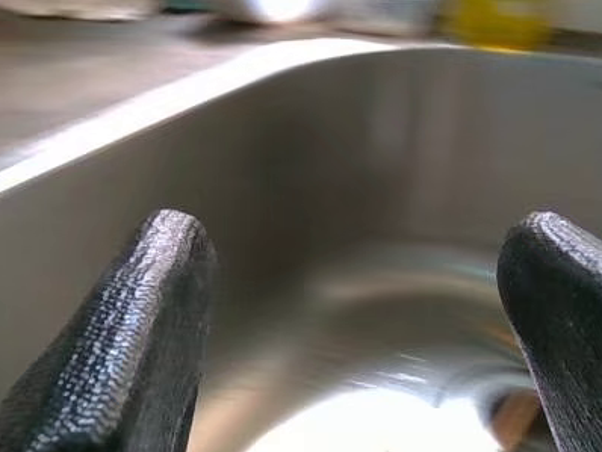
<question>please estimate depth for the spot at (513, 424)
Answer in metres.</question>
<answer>Roughly 0.428m.</answer>
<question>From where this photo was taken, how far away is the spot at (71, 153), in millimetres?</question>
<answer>Somewhere near 300mm.</answer>
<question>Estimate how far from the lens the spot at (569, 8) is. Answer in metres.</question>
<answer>Maybe 0.474m.</answer>
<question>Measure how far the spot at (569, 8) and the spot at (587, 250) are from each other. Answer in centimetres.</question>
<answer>It's about 46.3cm.</answer>
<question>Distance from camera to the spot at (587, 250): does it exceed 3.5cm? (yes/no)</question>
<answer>Yes.</answer>
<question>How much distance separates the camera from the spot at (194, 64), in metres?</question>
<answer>0.429m from the camera.</answer>
